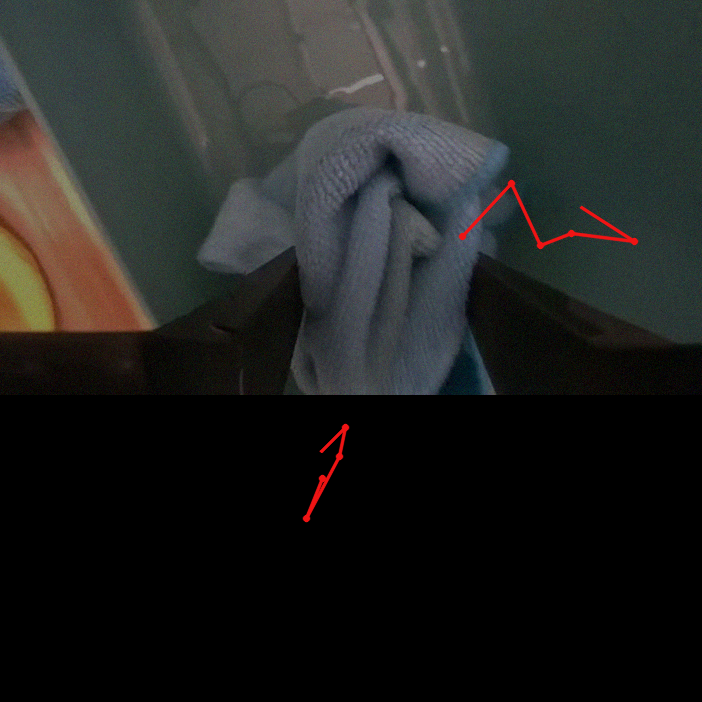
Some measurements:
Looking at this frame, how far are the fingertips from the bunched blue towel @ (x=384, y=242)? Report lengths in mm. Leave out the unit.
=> 24
